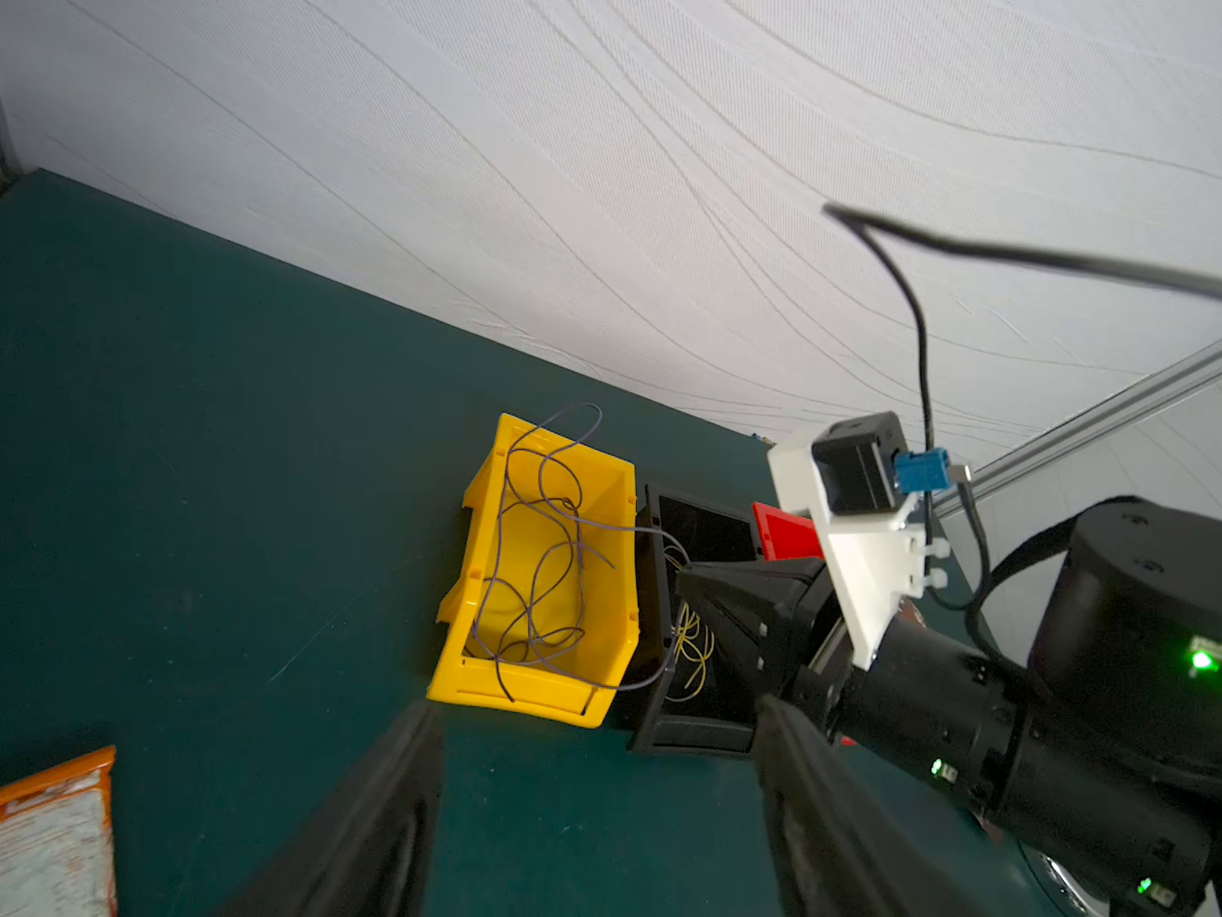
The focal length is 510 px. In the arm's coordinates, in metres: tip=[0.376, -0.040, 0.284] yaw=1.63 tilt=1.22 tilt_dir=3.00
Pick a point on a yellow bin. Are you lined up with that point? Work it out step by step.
Yellow bin: at (548, 695)
Where the gripper would land if lowered vertically: (355, 843)
Offset right in the picture: about 0.093 m
Offset up in the picture: about 0.075 m
Picture right, in the arm's axes = (cos(yaw), sin(yaw)) = (cos(1.63), sin(1.63)) = (-0.059, 0.998)
Picture up, in the arm's axes = (-sin(yaw), cos(yaw)) = (-0.998, -0.059)
Move = offset right * picture right + offset up * picture up = 0.093 * (-0.059, 0.998) + 0.075 * (-0.998, -0.059) = (-0.080, 0.088) m
New position = tip + move = (0.376, -0.040) + (-0.080, 0.088) = (0.296, 0.048) m
Distance to move = sqrt((-0.080)^2 + 0.088^2) = 0.119 m
Lined up (within 0.02 m)? 0.119 >= 0.02, so no
